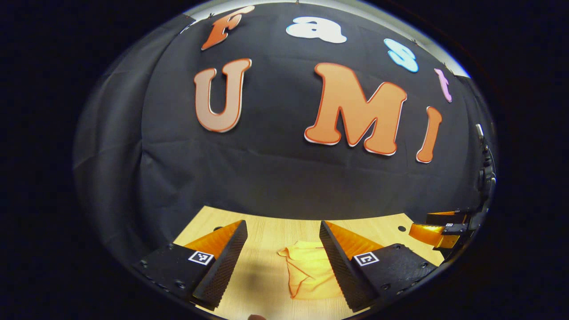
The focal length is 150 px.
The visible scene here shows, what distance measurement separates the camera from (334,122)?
0.403 m

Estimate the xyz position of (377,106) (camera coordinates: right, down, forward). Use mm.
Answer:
(293, -206, 347)

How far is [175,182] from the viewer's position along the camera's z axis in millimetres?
545

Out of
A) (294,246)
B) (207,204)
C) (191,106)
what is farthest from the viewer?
(207,204)

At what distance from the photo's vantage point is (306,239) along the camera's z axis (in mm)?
427

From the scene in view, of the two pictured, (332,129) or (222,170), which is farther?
(222,170)

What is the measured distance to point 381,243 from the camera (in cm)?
36.7

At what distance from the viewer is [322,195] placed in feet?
1.703

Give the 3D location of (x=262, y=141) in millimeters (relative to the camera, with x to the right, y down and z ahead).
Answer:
(-75, -88, 481)

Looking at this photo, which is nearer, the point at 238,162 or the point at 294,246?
the point at 294,246

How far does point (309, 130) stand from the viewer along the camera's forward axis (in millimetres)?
435

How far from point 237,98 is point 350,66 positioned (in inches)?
16.38

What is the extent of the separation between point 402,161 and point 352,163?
0.216 m

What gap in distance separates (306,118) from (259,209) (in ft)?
1.528

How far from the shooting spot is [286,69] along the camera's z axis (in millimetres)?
377

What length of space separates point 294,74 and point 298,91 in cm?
7.6

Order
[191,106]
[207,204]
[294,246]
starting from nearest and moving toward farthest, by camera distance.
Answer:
[294,246], [191,106], [207,204]

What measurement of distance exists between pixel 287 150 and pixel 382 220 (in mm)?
581

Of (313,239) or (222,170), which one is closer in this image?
(313,239)

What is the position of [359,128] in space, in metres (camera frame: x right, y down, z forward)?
(0.237, -0.127, 0.392)

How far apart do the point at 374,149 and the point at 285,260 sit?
1.608 ft

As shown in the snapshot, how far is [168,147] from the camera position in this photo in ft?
1.641

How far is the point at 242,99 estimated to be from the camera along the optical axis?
17.44 inches
